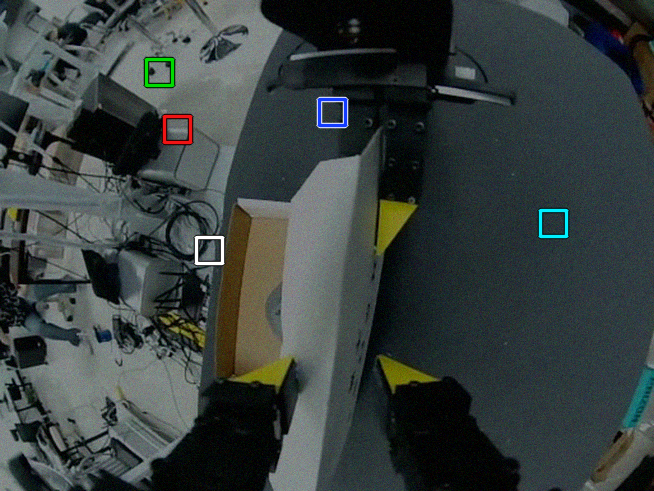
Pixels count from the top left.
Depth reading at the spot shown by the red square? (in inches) 35.1 inches.
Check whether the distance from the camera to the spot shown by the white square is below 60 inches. Yes.
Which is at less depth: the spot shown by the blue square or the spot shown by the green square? The spot shown by the blue square.
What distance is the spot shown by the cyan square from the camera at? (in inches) 8.8 inches.
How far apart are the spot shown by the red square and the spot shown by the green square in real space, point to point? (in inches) 50.0 inches.
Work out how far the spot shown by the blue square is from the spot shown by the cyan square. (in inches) 11.5 inches.
